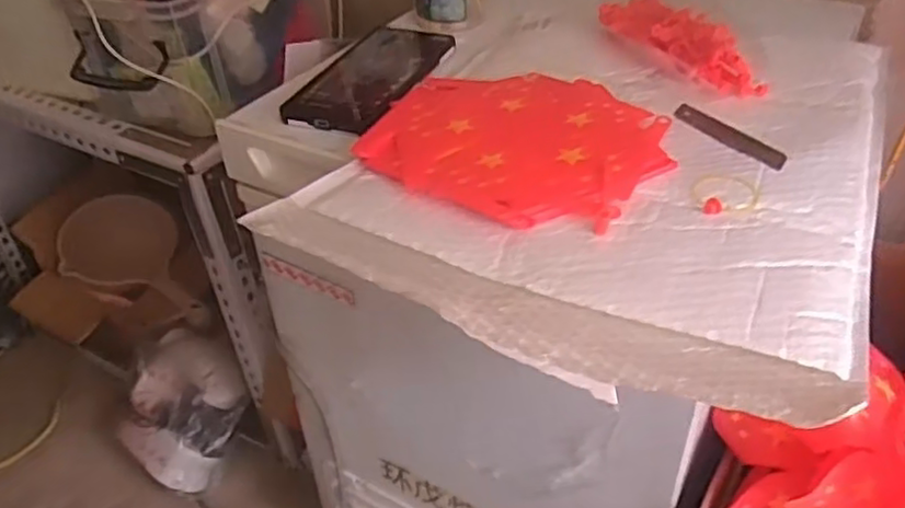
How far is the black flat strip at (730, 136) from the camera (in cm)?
49.2
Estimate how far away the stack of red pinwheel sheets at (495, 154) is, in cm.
48.7
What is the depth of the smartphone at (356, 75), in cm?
58.1
